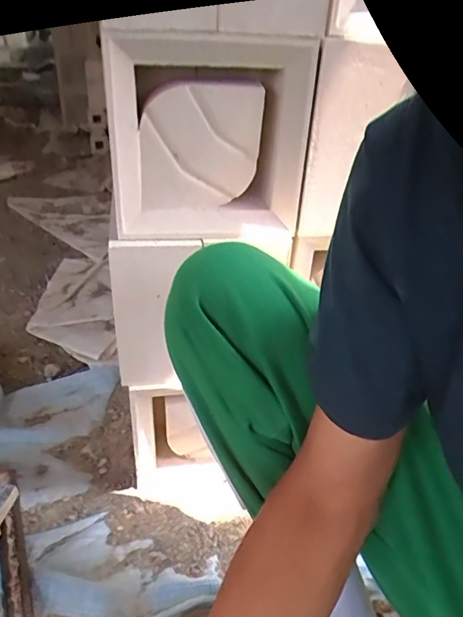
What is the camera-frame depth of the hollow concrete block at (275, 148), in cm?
54.4
